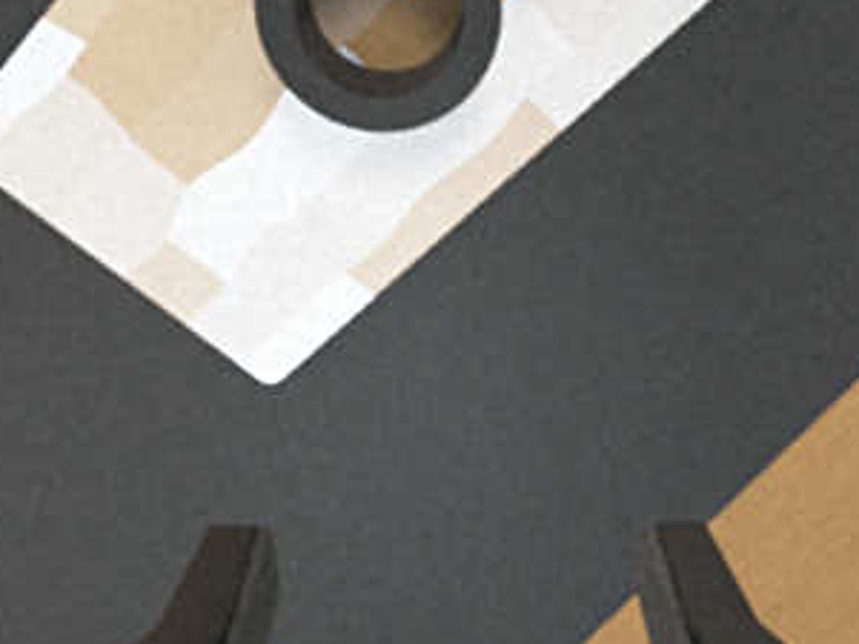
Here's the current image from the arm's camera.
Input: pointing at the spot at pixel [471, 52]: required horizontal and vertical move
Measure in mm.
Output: right 8 millimeters, then up 9 millimeters
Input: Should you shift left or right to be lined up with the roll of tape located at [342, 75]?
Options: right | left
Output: left
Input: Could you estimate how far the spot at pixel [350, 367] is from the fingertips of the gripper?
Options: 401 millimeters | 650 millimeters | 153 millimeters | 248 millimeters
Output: 401 millimeters
